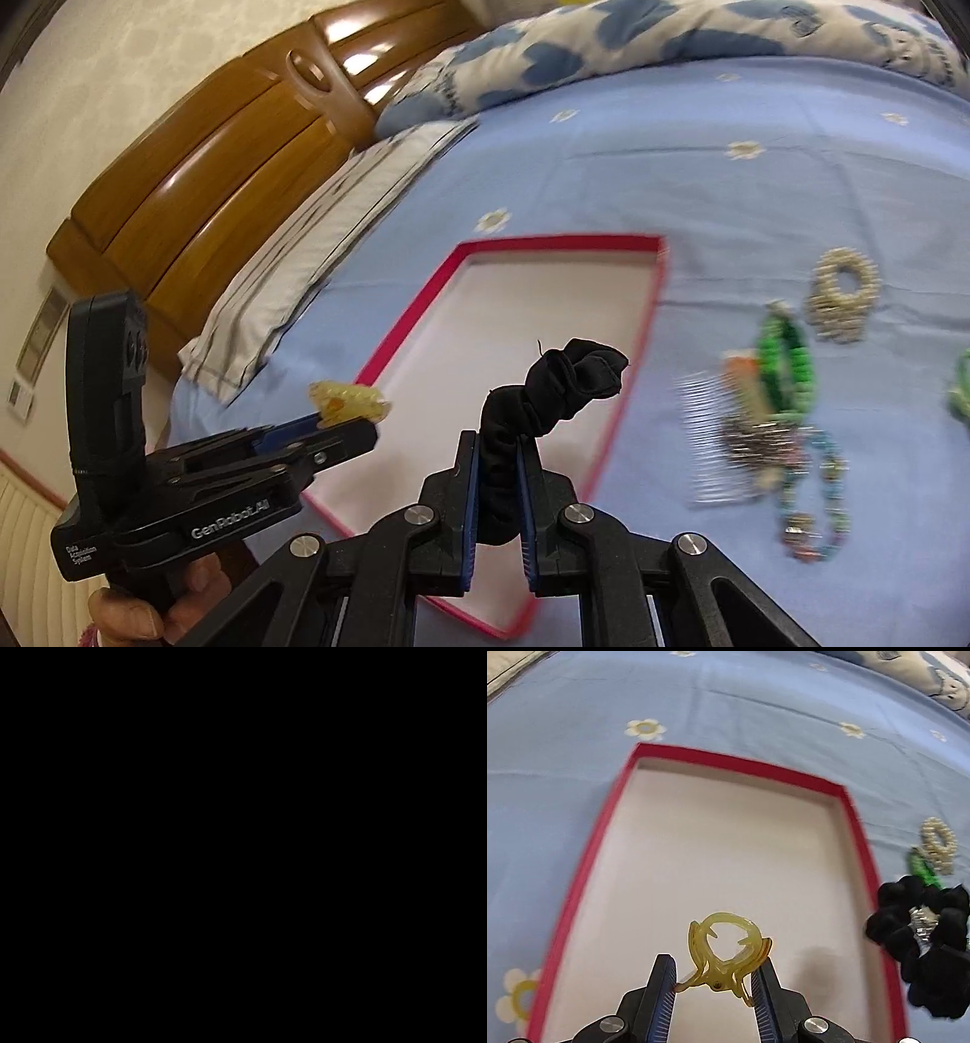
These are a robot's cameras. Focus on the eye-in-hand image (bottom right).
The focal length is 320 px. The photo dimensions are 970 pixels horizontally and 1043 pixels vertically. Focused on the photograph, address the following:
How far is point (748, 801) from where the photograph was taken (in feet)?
0.982

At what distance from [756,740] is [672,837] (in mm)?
194

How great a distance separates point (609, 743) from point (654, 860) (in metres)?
0.169

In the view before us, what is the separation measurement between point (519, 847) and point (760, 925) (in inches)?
7.66

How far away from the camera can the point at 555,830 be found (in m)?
0.231

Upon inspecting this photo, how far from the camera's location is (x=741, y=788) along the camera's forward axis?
1.015 feet

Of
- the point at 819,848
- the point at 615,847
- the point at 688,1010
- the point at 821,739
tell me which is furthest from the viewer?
the point at 821,739

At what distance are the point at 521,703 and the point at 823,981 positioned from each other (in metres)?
0.498

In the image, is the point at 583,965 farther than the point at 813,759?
No

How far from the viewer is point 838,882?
258 millimetres

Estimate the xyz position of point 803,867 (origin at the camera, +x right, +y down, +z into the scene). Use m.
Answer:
(0.063, 0.016, 0.261)

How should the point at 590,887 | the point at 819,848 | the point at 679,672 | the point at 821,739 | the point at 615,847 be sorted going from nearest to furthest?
the point at 590,887, the point at 615,847, the point at 819,848, the point at 821,739, the point at 679,672

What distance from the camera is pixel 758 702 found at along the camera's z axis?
451 mm

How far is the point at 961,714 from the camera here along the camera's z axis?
783 millimetres

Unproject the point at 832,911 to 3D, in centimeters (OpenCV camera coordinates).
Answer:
(8.2, 4.9, 23.7)

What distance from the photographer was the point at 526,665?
432 mm

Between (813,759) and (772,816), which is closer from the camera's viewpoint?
(772,816)

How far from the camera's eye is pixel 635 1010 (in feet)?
0.268

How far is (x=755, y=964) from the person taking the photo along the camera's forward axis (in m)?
0.109

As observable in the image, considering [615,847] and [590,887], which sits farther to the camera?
[615,847]

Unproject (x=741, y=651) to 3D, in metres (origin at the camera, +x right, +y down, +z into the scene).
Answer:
(0.033, -0.441, 0.619)

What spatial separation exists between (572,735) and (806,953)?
12.87 inches

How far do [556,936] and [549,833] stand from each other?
11.2cm
